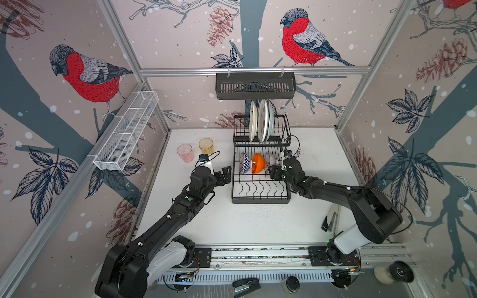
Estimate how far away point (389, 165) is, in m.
0.832
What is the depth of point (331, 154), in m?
1.097
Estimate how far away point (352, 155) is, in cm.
113.4
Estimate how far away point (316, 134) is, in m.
1.199
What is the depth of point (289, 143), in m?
0.828
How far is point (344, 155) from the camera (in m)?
1.085
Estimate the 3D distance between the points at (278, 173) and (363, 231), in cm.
39.8
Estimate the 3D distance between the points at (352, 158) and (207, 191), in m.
0.940
